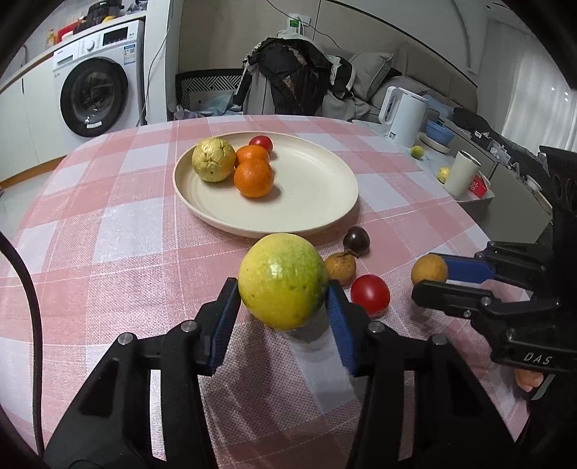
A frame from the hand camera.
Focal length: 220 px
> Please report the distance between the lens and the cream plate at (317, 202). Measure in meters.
0.231 meters
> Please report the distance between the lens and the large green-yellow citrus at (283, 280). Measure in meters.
0.099 meters
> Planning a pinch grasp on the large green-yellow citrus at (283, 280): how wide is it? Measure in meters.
0.046 meters
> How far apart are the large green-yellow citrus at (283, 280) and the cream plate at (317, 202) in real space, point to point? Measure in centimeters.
14.5 centimeters
